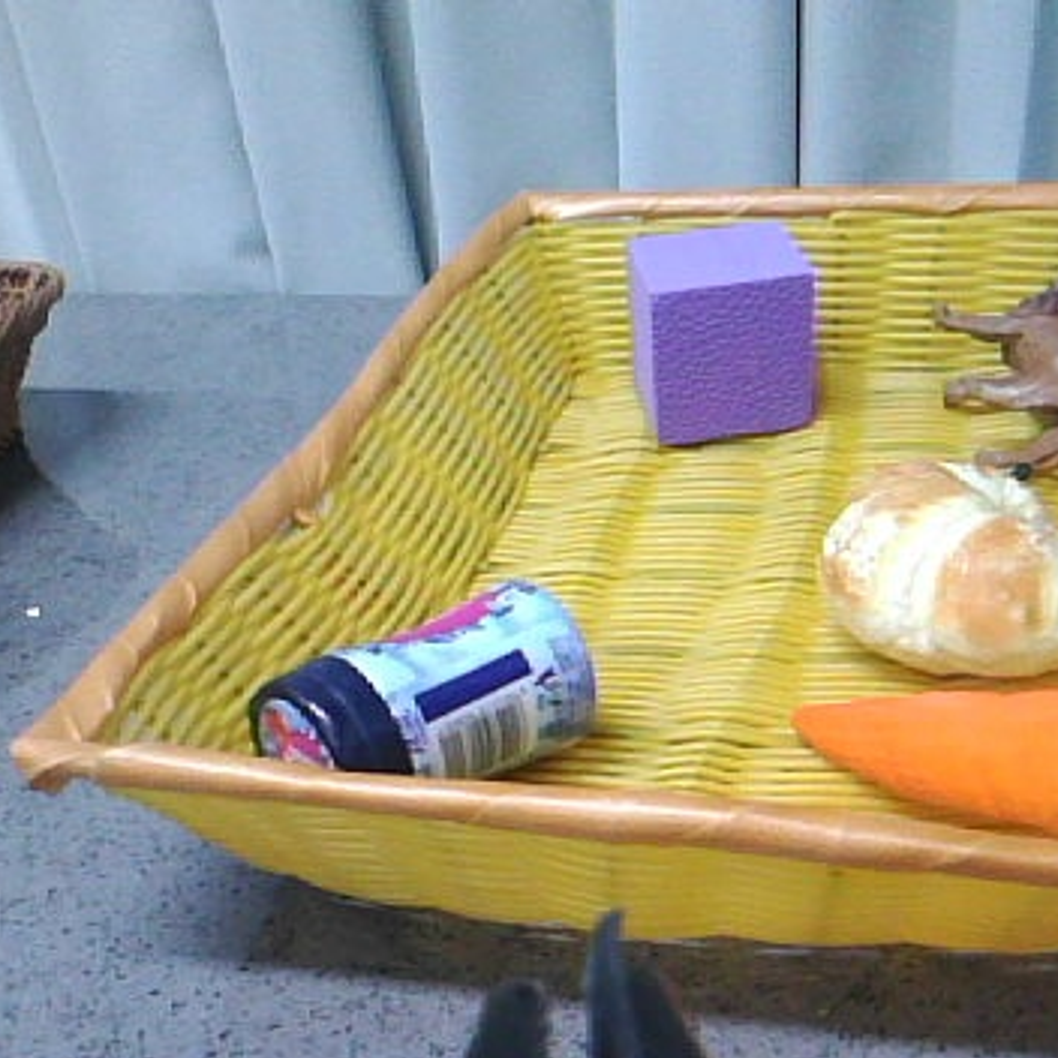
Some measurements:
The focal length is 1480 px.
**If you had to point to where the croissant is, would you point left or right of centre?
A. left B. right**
B

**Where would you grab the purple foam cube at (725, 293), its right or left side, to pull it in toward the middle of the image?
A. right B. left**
B

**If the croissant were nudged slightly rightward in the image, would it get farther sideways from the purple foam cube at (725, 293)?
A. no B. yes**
B

